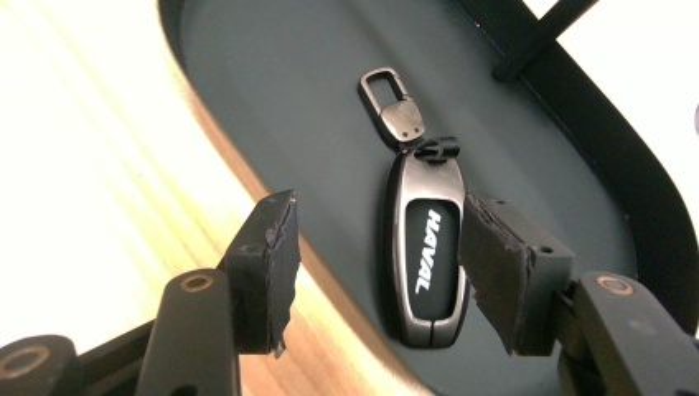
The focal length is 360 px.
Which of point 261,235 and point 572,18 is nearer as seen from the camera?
point 261,235

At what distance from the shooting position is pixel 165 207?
162 mm

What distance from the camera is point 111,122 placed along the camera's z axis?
0.545 feet

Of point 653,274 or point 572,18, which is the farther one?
point 653,274

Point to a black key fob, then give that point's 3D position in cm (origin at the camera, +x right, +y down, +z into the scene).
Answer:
[426, 248], at (3.4, 2.2, 15.9)

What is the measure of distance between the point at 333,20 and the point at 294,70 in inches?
1.46

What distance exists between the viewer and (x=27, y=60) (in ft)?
0.547

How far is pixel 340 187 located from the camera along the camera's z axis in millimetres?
175

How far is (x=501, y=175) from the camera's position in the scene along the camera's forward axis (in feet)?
0.615

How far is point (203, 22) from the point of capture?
18.3 cm

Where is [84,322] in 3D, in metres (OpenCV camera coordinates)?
(-0.110, 0.052, 0.148)

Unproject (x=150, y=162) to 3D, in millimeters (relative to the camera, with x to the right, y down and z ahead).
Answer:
(-92, -16, 165)

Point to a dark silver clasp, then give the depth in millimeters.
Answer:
(393, 104), 183 millimeters

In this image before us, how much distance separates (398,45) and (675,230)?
16.5 cm

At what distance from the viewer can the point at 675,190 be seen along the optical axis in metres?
0.167

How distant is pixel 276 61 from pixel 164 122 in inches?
2.46

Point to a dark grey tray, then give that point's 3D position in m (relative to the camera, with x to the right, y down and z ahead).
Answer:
(272, 75), at (-0.039, -0.062, 0.182)

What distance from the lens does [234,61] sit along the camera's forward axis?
18.1cm

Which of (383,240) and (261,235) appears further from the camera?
(383,240)

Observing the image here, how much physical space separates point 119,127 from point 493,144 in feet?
0.610
